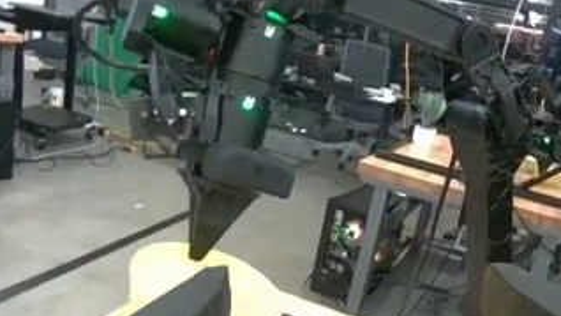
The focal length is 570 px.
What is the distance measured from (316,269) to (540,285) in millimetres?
2723

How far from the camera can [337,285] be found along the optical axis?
8.806 feet

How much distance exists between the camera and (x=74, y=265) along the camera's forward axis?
2.689 meters

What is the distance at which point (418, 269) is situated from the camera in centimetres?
274.1

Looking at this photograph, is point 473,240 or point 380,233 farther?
point 380,233

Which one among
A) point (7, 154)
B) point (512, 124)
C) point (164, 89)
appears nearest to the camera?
point (164, 89)

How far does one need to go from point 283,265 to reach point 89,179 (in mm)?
1562

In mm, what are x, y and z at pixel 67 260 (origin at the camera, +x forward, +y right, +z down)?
(2711, -997, 484)

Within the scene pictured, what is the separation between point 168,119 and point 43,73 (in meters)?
5.063

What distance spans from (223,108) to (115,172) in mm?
3772

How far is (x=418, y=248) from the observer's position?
304.6cm

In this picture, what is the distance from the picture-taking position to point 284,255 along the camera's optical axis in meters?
3.134

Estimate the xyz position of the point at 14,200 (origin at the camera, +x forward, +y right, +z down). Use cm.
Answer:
(329.4, -149.9, 24.4)

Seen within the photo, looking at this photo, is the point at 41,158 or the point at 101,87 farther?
the point at 101,87

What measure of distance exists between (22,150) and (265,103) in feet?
12.992

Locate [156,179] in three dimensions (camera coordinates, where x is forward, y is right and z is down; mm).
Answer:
(4049, -865, 154)

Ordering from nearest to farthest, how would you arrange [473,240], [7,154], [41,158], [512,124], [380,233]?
[512,124] → [473,240] → [380,233] → [7,154] → [41,158]

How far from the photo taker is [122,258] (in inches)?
111.12

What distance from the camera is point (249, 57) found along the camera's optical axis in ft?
1.506

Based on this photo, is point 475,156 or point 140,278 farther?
point 475,156

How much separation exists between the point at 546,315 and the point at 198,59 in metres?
0.405

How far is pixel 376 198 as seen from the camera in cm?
210.1

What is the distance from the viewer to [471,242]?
1.981 ft
